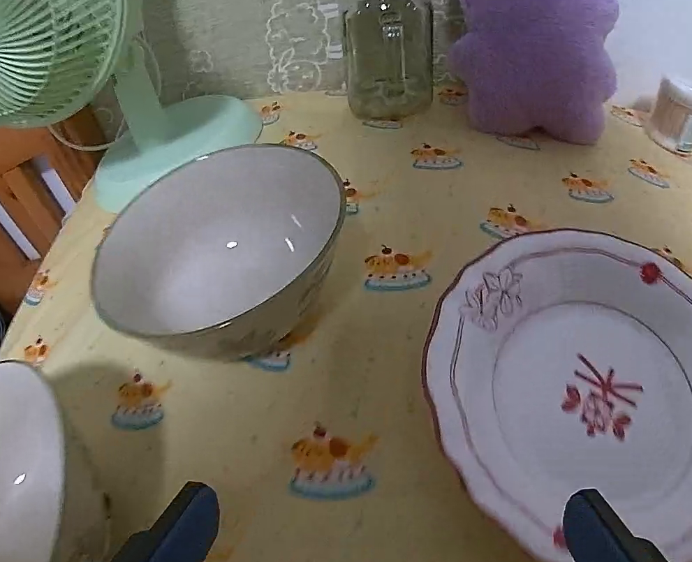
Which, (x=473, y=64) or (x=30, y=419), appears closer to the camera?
(x=30, y=419)

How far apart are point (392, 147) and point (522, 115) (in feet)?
0.36

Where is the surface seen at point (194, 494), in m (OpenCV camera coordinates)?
(-0.038, 0.049, 0.090)

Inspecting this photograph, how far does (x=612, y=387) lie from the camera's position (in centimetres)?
17.6

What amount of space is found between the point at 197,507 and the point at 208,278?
15.6cm

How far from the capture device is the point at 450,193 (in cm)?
28.7

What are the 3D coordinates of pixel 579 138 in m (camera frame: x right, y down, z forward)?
(0.193, -0.132, 0.316)

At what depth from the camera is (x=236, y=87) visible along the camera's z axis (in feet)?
1.43

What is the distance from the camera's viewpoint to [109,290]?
0.596 feet

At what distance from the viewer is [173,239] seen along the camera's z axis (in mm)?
225

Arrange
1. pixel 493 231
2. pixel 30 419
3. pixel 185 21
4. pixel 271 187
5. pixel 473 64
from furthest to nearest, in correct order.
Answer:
pixel 185 21 > pixel 473 64 > pixel 493 231 > pixel 271 187 > pixel 30 419

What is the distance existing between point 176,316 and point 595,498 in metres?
0.20

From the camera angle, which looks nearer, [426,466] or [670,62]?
[426,466]

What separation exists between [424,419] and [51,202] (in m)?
0.63

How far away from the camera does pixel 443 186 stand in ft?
0.96

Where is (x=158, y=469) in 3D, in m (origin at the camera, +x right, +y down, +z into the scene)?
(-0.097, 0.089, 0.186)

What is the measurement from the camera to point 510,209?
0.890ft

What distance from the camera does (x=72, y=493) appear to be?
0.12m

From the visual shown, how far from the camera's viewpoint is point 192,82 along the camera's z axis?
0.43 m

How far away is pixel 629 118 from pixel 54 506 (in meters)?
0.53

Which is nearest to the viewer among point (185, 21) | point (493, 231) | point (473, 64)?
point (493, 231)

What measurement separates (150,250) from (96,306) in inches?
2.11

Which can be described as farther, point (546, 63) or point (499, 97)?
point (499, 97)
